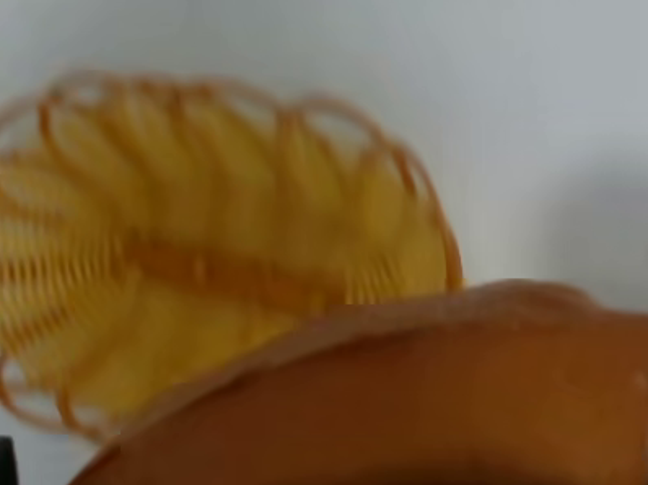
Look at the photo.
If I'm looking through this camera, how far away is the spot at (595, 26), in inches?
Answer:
Roughly 12.8 inches from the viewpoint.
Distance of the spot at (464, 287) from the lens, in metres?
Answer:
The depth is 0.325 metres.
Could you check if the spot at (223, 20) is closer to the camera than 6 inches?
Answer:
No.
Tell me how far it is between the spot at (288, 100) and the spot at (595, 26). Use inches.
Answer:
4.0 inches or so.
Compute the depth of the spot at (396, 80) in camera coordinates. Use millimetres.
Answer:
Close to 341 millimetres.
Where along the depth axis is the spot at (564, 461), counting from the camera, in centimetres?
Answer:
It's about 9.3 centimetres away.
